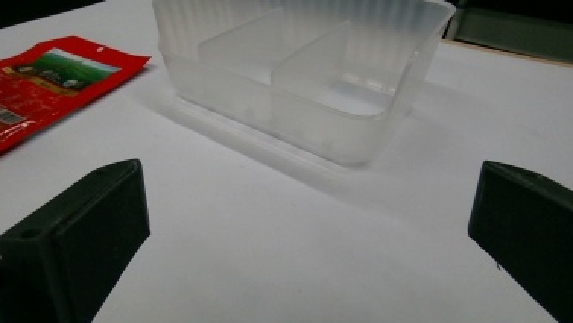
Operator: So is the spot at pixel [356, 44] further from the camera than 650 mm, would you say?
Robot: No.
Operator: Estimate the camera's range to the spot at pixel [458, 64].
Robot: Approximately 39.1 cm.
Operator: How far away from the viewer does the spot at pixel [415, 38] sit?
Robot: Approximately 29.8 cm.
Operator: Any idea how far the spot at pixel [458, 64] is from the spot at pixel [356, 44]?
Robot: Approximately 14.5 cm.
